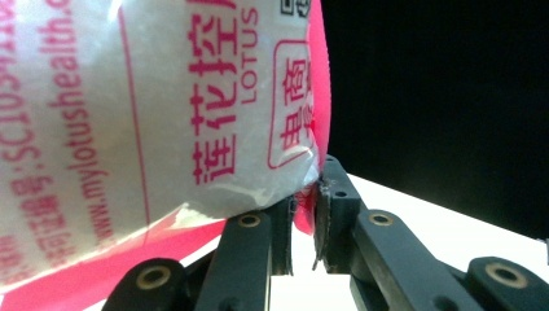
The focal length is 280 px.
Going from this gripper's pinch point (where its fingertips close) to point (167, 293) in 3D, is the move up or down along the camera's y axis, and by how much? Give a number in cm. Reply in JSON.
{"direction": "down", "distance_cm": 1.8}

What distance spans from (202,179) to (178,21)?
35 millimetres

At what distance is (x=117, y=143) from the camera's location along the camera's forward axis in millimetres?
54

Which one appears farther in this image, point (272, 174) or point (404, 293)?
point (272, 174)

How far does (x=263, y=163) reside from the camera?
0.245ft

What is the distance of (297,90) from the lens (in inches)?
2.80

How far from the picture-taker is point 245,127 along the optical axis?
0.220 feet

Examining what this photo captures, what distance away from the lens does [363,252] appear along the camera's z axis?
0.070 metres

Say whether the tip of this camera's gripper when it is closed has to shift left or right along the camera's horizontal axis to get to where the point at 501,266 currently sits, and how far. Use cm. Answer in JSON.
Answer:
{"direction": "right", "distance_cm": 3.7}

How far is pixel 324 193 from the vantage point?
0.265 feet

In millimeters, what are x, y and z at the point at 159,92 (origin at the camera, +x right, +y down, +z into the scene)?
(-22, -12, 53)

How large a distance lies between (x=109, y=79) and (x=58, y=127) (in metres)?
0.012

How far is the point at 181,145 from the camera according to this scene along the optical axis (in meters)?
0.061

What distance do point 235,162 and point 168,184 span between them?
16 mm

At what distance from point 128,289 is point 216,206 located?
2.7 cm

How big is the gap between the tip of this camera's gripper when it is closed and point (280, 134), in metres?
0.043

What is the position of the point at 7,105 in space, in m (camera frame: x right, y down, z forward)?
(-0.043, -0.008, 0.045)

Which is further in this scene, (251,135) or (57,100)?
(251,135)

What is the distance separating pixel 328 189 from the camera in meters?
0.083

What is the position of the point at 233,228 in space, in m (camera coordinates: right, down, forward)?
(-0.010, 0.018, 0.071)

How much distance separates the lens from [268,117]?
6.9 cm

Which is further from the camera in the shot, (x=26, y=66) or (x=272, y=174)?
(x=272, y=174)

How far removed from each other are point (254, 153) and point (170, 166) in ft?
0.068

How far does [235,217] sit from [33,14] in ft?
0.189

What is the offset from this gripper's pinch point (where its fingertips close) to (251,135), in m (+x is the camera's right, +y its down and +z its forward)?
(-0.015, -0.012, -0.045)
